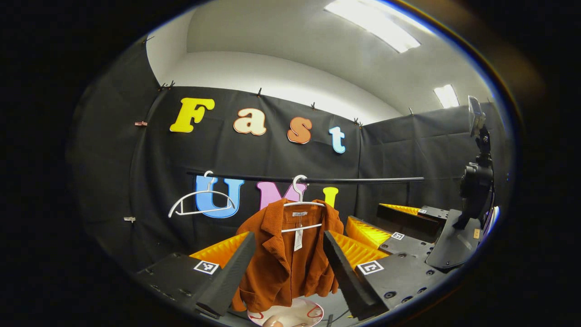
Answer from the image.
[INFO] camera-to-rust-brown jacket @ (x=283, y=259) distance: 30 cm
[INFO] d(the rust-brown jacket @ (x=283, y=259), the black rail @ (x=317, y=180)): 27 cm
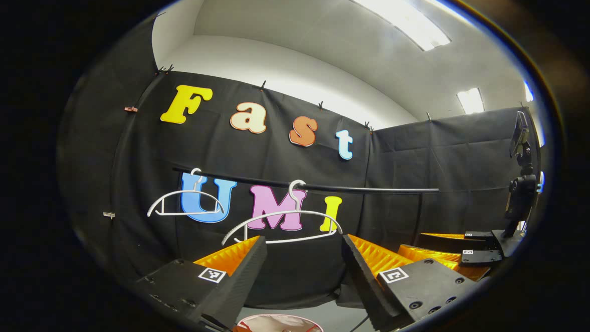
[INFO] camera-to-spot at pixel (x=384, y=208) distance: 95 cm
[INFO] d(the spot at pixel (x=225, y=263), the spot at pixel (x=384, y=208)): 112 cm
